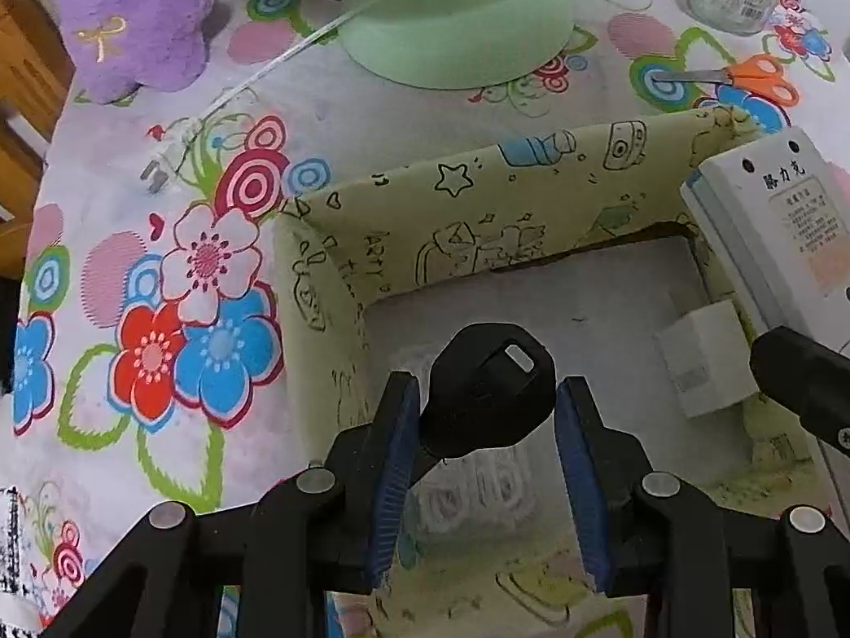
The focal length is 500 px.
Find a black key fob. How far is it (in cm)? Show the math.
Position in the image: (490, 395)
Edge pixels: (452, 339), (493, 448)
Size in the image = √((493 − 452)² + (448 − 339)²) = 116 px
Real size ≈ 3.0 cm
Distance from the camera = focal length × real size ÷ size in the image = 500 × 3.0 ÷ 116 = 12.9 cm
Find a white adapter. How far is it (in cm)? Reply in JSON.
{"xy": [702, 358], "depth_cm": 19.9}
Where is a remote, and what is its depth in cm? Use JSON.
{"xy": [803, 244], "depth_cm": 10.9}
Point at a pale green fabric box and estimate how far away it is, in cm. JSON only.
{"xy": [445, 212], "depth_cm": 18.1}
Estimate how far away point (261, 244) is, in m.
0.263
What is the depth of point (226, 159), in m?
0.286
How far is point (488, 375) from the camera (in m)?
0.121
